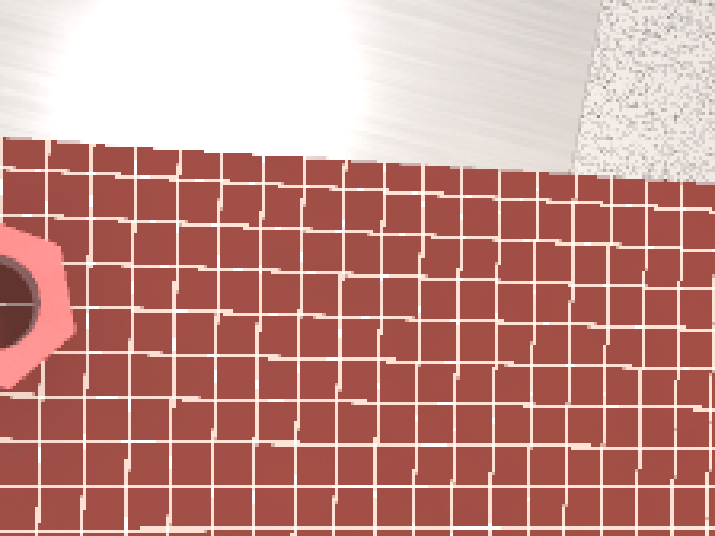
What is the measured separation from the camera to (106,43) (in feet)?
0.833

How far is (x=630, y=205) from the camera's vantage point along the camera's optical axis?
0.319 meters

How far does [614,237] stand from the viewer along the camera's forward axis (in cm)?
31.6

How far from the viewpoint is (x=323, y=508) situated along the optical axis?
10.60 inches

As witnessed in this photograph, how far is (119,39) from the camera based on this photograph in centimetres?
25.6

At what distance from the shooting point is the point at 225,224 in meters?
0.264

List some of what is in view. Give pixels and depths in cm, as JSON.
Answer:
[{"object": "nut", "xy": [30, 260], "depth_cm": 22.0}]

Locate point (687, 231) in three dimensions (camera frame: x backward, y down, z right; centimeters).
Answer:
(-32.7, -0.9, 9.6)

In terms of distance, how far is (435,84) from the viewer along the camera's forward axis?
295 millimetres

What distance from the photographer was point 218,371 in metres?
0.259
